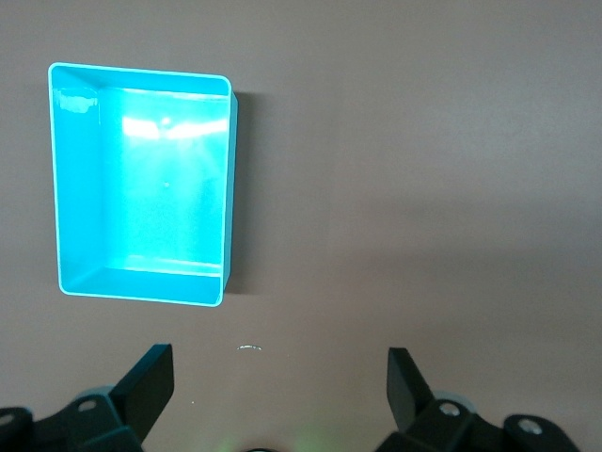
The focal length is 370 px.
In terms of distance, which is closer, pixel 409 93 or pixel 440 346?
pixel 409 93

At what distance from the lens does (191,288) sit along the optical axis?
1.888 ft

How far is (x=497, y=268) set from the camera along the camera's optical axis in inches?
24.67

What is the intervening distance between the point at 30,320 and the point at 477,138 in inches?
32.68

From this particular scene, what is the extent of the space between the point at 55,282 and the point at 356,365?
55.2 centimetres

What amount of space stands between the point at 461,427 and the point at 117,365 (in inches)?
27.84

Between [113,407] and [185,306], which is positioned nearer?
[113,407]

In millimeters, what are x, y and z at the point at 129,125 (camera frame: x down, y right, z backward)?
(-167, -281, -582)

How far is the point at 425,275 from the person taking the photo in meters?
0.629

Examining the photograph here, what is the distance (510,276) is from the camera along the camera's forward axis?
629 mm

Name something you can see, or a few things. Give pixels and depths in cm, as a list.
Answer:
- bin [142, 184]: 59.8 cm

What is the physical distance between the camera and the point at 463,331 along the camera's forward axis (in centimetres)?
64.7

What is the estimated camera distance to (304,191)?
0.603m

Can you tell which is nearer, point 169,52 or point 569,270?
point 169,52

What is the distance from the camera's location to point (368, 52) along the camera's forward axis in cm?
56.5

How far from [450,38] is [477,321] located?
47.4cm

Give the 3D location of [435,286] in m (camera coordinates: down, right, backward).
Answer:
(0.098, 0.228, -0.632)

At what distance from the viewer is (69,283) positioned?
53.9 centimetres
